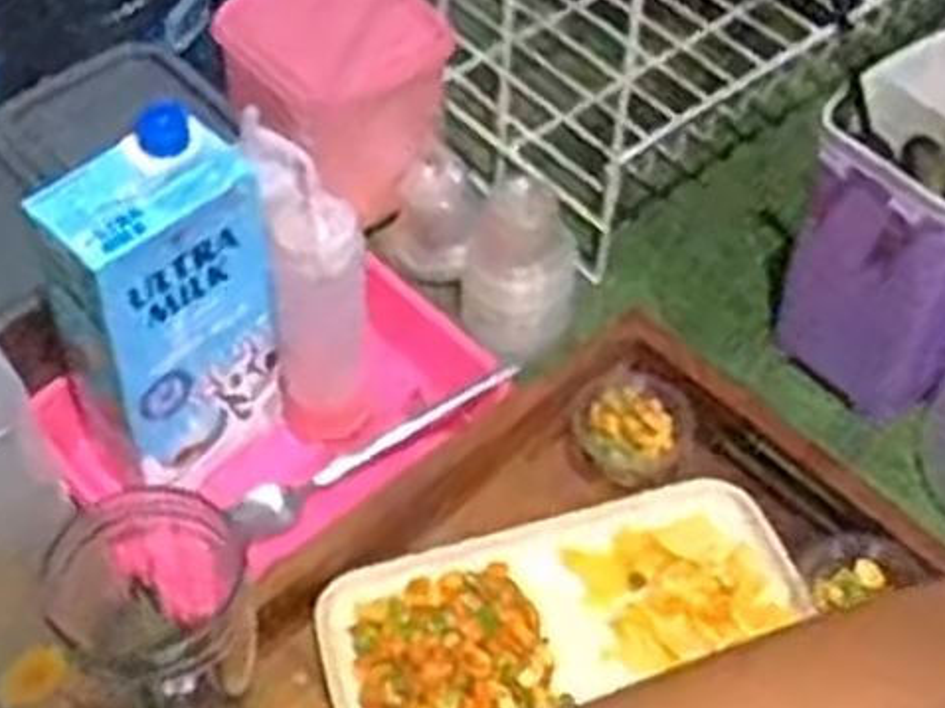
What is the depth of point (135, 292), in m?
0.72
